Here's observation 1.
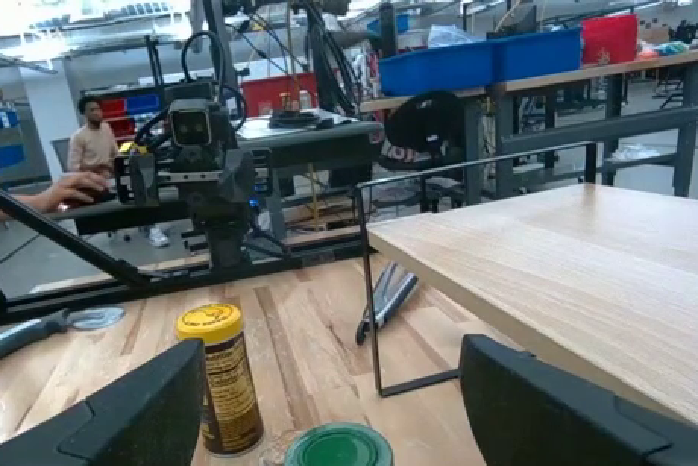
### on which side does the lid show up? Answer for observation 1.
left

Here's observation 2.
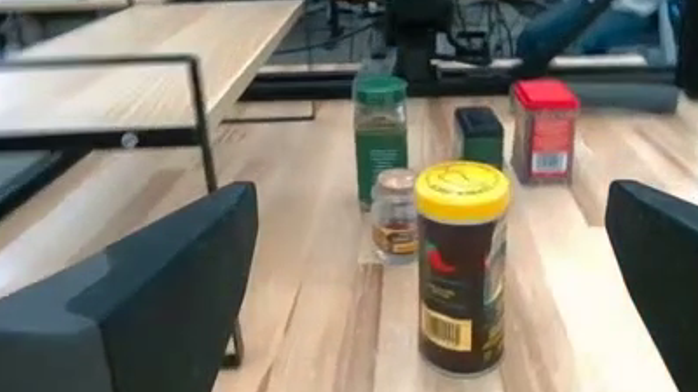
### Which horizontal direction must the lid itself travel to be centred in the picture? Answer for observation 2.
left

